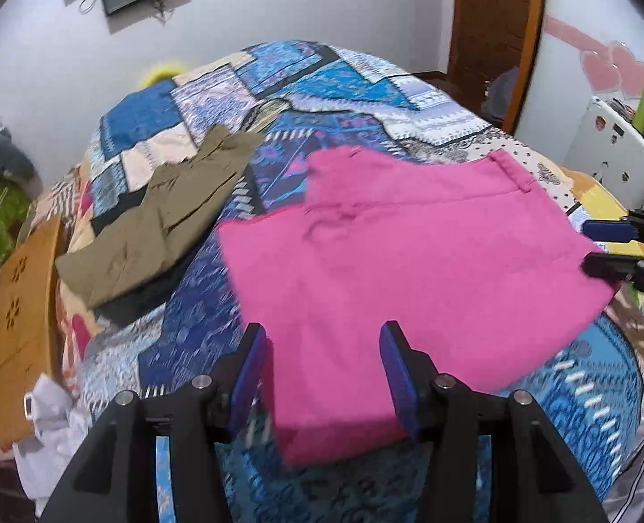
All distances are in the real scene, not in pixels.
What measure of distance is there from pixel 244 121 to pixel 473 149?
392 mm

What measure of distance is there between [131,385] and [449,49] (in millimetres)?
2667

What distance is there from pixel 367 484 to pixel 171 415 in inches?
3.36

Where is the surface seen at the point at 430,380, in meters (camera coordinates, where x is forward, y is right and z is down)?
(0.075, 0.034, 0.037)

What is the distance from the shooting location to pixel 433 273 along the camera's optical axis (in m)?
0.138

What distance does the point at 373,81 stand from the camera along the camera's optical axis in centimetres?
48.9

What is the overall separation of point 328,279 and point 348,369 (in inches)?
1.92

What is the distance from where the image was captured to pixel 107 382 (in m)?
0.216

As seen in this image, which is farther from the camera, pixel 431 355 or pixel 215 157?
pixel 215 157

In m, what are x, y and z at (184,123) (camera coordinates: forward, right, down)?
(0.498, -0.307, -0.308)

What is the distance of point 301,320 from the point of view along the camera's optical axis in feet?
0.433

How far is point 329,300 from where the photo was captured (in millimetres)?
135

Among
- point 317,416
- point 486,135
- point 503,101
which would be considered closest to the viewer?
point 317,416

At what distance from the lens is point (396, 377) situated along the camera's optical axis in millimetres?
86

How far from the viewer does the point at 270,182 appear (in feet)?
0.892

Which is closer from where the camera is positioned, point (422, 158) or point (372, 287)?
point (372, 287)

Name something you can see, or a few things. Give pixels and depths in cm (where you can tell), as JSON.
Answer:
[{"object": "patterned bedspread", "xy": [304, 80], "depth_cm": 53.0}, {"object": "cardboard box", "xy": [23, 321]}, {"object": "pink pants", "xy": [411, 259], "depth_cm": 14.3}, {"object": "wooden door", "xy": [491, 27]}]

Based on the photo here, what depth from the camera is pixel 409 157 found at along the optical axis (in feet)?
1.024
